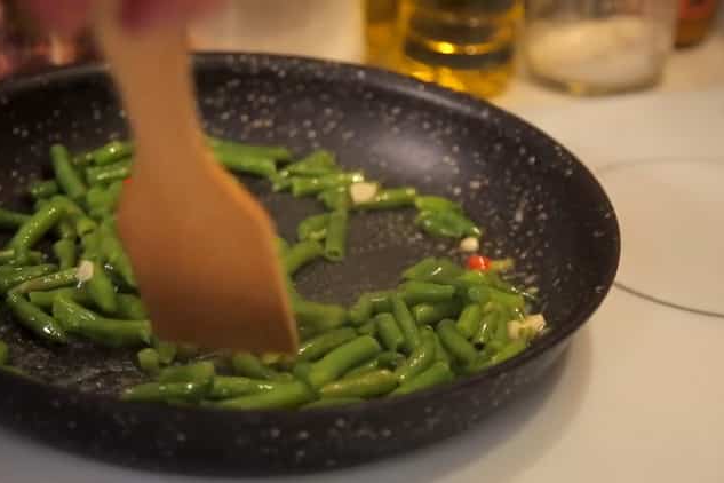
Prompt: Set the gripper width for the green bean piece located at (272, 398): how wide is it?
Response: roughly 0.007 m

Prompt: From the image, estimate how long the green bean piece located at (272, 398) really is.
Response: roughly 0.037 m

